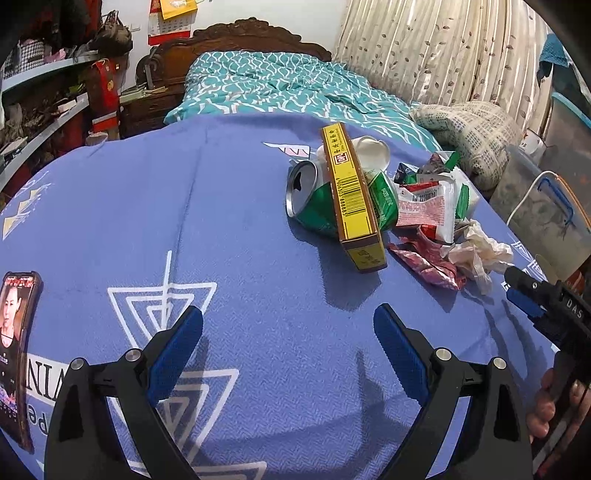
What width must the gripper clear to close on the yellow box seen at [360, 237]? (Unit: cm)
approximately 2.5 cm
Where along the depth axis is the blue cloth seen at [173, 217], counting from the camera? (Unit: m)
approximately 0.195 m
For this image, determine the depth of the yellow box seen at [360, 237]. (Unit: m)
approximately 0.136 m
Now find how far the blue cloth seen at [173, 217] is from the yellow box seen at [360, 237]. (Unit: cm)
approximately 16.7 cm
